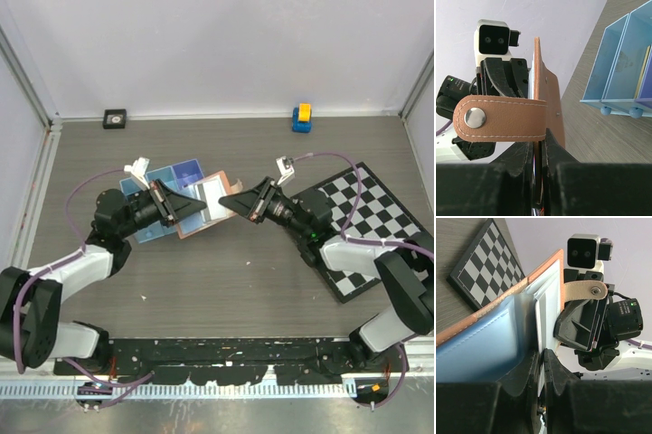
Question: Is the target, the strap @ (503, 118), left or right of where the fingers are?
Answer: Left

